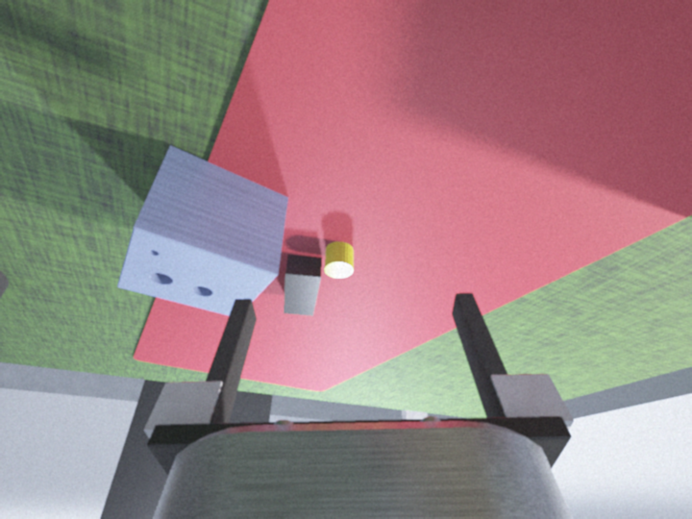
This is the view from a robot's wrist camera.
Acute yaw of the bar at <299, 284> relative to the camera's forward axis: 9 degrees
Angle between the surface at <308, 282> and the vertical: 90 degrees
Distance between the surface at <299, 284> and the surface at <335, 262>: 1.5 in
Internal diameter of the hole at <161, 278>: 0.4 in
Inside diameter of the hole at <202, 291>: 0.4 in
